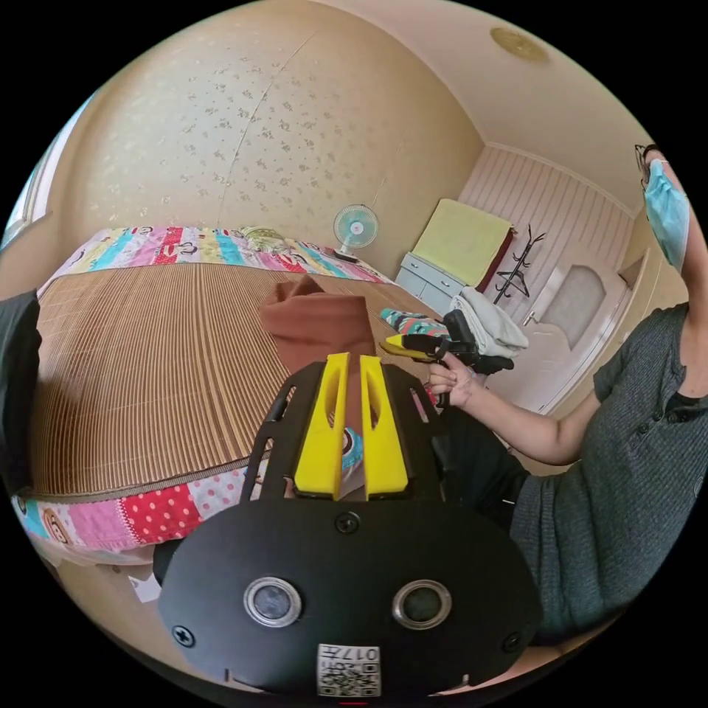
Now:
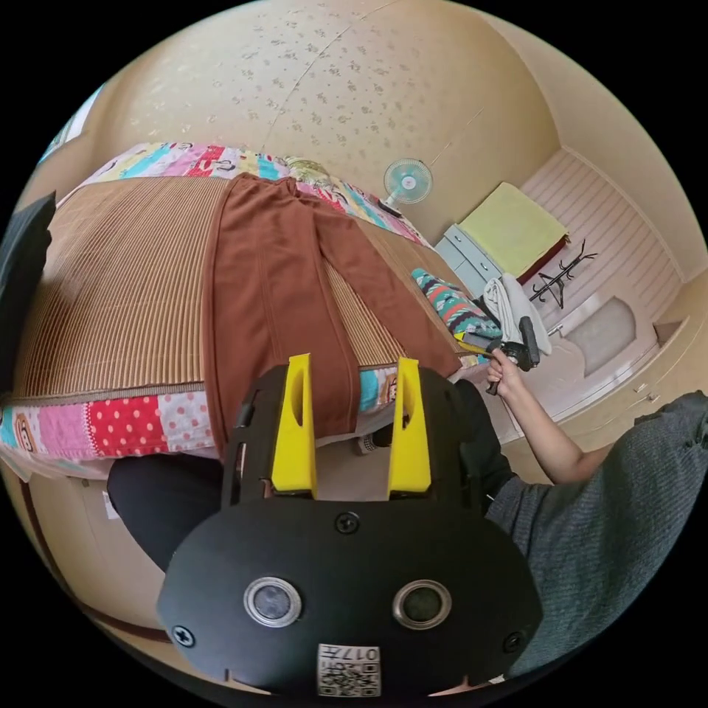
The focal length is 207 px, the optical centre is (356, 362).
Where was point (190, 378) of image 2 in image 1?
[212, 463]
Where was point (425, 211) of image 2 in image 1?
[378, 249]
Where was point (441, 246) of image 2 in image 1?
[401, 278]
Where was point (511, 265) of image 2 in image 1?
[469, 274]
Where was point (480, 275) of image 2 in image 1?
[444, 293]
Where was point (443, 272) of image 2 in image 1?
[409, 303]
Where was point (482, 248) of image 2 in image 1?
[439, 268]
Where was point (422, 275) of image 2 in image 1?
[391, 314]
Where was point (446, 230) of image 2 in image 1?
[402, 261]
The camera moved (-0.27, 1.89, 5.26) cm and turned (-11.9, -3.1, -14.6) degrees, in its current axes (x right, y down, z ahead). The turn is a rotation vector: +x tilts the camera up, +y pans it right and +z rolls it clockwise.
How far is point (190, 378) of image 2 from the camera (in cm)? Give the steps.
In image 1: (212, 463)
Lens distortion: too large to triangulate
Estimated depth ≈ 23.0 cm
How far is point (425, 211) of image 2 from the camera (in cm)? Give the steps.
In image 1: (378, 249)
Lens distortion: too large to triangulate
Estimated depth ≈ 193.6 cm
